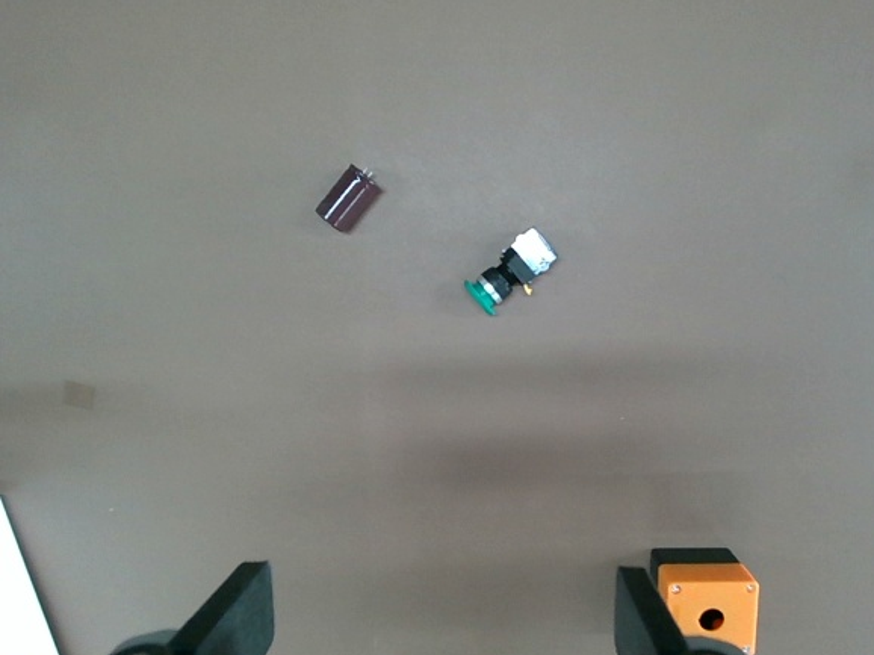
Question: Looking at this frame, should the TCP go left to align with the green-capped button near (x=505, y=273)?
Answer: No

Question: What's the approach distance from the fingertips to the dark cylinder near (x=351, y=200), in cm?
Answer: I'd say 35.0 cm.

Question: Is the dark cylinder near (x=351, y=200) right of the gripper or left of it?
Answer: Hmm, left.

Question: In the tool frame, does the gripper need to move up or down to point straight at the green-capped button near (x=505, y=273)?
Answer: It's up in the gripper's frame.

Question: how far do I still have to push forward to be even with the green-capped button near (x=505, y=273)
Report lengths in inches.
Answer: Close to 13.7 in.

